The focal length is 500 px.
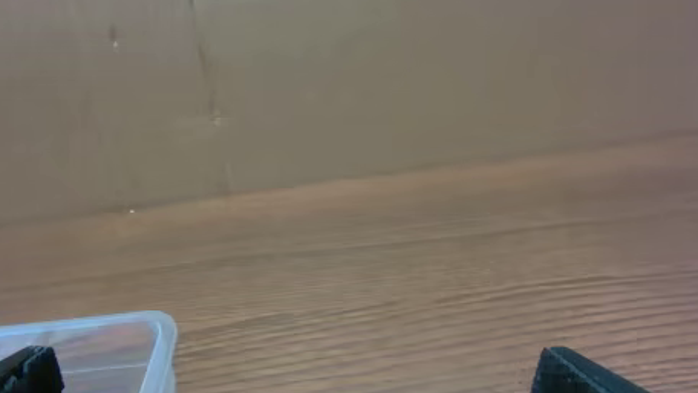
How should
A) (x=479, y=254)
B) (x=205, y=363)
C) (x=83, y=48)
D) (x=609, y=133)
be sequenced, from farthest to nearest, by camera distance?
1. (x=609, y=133)
2. (x=83, y=48)
3. (x=479, y=254)
4. (x=205, y=363)

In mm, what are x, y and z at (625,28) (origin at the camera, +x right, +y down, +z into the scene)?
(318, -196, 613)

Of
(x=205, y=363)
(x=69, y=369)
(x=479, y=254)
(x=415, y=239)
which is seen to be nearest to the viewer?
(x=69, y=369)

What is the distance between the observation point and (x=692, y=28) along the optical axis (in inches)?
24.50

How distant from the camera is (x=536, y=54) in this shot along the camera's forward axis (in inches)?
24.13

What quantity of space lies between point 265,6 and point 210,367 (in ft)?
1.300

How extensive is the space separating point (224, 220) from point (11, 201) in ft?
1.000

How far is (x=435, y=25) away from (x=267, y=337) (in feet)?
1.320

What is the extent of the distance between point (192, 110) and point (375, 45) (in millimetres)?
234

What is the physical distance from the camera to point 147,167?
0.613 metres

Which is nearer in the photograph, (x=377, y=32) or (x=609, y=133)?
(x=377, y=32)

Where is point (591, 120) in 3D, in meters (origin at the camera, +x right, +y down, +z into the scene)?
(0.298, -0.095, 0.654)

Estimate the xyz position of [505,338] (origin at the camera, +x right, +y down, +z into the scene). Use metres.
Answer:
(0.110, 0.101, 0.367)

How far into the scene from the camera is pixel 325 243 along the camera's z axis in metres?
0.504

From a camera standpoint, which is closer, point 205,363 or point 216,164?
point 205,363

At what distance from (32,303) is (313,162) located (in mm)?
352

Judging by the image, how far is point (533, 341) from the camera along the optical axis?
0.363 metres

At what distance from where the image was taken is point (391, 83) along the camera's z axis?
0.606 meters

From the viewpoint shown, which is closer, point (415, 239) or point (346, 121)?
point (415, 239)

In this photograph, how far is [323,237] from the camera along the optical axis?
51.7cm

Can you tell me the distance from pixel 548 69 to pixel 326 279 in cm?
38.3

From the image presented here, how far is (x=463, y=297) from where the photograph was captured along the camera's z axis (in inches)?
16.21

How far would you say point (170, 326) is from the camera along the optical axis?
0.259 m
